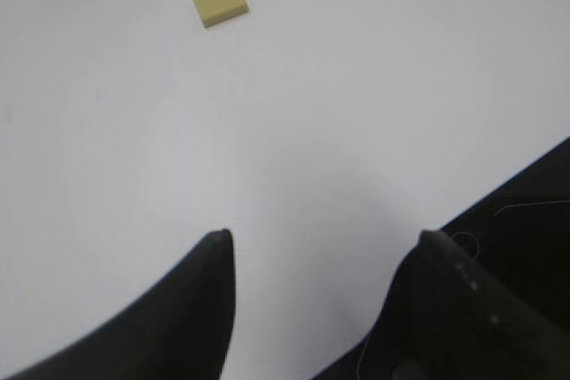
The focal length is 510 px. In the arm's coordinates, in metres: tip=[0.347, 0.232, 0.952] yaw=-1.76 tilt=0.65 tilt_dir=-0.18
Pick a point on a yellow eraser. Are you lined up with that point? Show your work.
Yellow eraser: at (221, 2)
Going straight down, the gripper lands at: (317, 274)
Error right in the picture ≈ -0.065 m
Error up in the picture ≈ 0.173 m
Picture right, in the arm's axes = (cos(yaw), sin(yaw)) = (cos(-1.76), sin(-1.76)) = (-0.188, -0.982)
Picture up, in the arm's axes = (-sin(yaw), cos(yaw)) = (0.982, -0.188)
Move = error right × picture right + error up × picture up = -0.065 × (-0.188, -0.982) + 0.173 × (0.982, -0.188) = (0.182, 0.031) m
Target = tip + move = (0.347, 0.232) + (0.182, 0.031) = (0.529, 0.263) m
Length of the move = √(0.182² + 0.031²) = 0.185 m
Lined up (within 0.02 m)? 0.185 ≥ 0.02, so no
